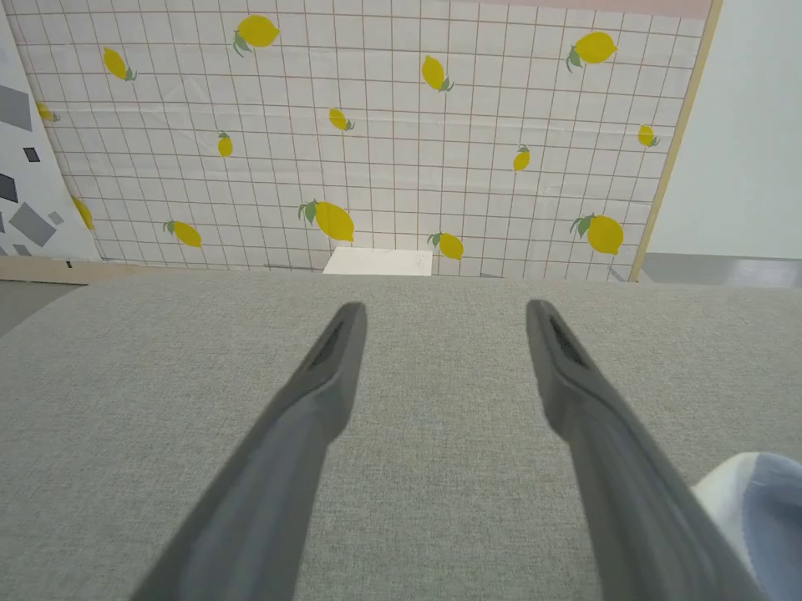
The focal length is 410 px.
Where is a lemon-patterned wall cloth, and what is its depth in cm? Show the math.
Pixel: (277, 130)
Endpoints: (53, 140), (671, 140)
Size in pixels = 671 - 53 = 618 px
Actual size ≈ 124.1 cm
Distance from the camera = focal length × actual size / size in pixels = 410 × 124.1 / 618 = 82.3 cm
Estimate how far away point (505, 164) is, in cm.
81.3
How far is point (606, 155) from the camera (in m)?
0.80
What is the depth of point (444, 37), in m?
0.70
